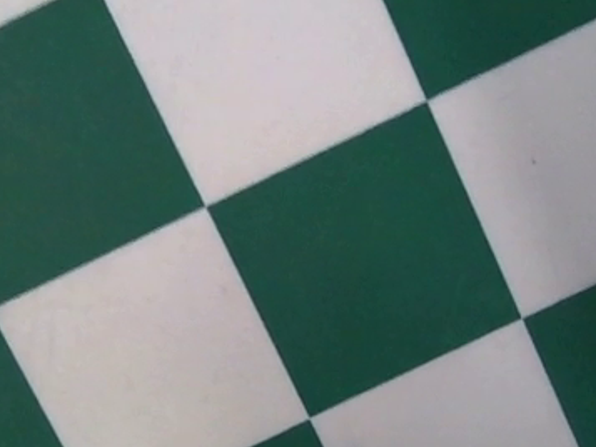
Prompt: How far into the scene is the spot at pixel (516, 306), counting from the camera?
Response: 114 mm

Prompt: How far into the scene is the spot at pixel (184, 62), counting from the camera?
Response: 108 mm

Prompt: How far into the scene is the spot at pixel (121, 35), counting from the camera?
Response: 107 mm

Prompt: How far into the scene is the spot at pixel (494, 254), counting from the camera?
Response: 114 mm

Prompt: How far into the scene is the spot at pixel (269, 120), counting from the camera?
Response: 110 mm

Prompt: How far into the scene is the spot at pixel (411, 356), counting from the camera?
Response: 113 mm

